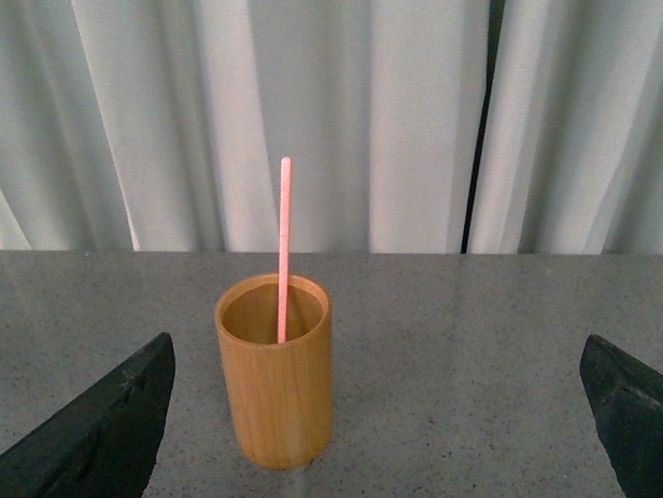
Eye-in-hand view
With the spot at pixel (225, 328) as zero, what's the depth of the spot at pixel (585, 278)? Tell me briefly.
0.254 m, approximately.
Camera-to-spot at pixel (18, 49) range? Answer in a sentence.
It's 0.545 m away.
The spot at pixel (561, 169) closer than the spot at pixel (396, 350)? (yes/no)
No.
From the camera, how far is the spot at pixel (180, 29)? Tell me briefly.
0.542 m.
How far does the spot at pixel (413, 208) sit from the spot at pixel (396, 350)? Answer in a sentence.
That's roughly 0.198 m.
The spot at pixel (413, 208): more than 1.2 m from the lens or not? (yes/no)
No.
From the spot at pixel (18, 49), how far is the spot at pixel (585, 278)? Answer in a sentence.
The distance is about 0.712 m.
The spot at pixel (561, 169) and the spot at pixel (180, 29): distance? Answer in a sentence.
My estimate is 0.486 m.
